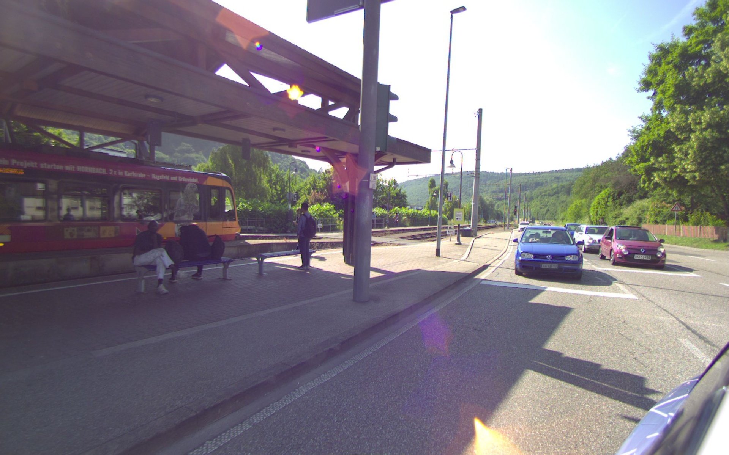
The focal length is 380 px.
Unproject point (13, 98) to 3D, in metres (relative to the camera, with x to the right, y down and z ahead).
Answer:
(-5.52, -1.93, 6.02)

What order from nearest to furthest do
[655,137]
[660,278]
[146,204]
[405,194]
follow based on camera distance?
[660,278] < [146,204] < [655,137] < [405,194]

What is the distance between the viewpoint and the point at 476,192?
32.7m

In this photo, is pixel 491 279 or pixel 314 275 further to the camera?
pixel 491 279

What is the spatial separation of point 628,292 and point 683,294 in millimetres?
1122

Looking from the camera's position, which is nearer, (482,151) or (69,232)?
(69,232)

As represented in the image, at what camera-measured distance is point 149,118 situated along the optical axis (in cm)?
630

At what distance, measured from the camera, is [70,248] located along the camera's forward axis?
11.8 meters

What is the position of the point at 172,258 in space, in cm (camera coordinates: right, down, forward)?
(-335, 61, 674)

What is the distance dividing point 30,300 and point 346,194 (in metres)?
38.6

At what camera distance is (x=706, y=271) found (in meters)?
12.4

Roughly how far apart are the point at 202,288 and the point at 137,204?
11.5 meters

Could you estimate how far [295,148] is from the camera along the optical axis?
10.6 m

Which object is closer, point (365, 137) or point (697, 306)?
point (365, 137)

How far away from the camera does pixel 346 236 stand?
88.3 ft

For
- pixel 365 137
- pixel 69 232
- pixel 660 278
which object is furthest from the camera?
pixel 69 232

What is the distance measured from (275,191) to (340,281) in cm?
4859

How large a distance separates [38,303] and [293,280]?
13.6 feet

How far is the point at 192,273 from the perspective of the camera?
8293 mm

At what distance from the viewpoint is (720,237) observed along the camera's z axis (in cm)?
2606

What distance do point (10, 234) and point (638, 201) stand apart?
7492 centimetres

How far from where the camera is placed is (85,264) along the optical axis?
423 inches

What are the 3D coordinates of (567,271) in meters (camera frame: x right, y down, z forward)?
(5.48, 1.22, 9.92)
